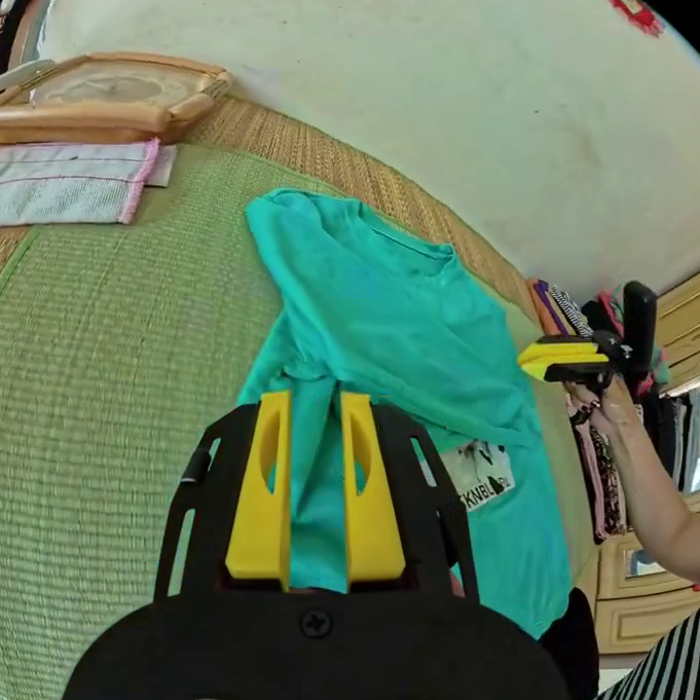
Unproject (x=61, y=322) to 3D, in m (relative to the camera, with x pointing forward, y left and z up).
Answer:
(0.167, 0.237, 0.038)

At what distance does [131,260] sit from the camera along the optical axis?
0.23 m

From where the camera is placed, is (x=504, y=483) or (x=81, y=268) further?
(x=504, y=483)

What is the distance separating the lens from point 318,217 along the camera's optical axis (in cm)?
39.4

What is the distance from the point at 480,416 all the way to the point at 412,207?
20.71 inches

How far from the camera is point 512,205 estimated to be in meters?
0.86

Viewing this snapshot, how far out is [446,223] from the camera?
0.79 metres

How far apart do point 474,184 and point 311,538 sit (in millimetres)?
999

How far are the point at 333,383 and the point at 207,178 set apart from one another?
33.8cm

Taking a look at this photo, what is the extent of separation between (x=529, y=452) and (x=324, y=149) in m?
0.76

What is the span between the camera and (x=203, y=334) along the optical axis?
9.45 inches

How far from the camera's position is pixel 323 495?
212 mm

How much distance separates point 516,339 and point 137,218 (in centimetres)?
81.2

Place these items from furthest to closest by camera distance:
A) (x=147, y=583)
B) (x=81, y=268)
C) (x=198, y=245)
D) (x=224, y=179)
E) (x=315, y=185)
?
(x=315, y=185), (x=224, y=179), (x=198, y=245), (x=81, y=268), (x=147, y=583)

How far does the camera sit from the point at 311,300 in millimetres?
301

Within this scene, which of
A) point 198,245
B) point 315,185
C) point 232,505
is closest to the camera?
point 232,505

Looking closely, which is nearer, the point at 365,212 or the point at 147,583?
the point at 147,583

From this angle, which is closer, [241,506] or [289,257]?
[241,506]

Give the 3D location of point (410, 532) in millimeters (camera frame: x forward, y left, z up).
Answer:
(64, -17, -46)

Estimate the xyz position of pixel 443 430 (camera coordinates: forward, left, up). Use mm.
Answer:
(361, -124, -100)

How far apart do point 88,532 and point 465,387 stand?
480 millimetres

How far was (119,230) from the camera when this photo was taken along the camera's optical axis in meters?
0.24

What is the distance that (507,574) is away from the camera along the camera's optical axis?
0.31 metres
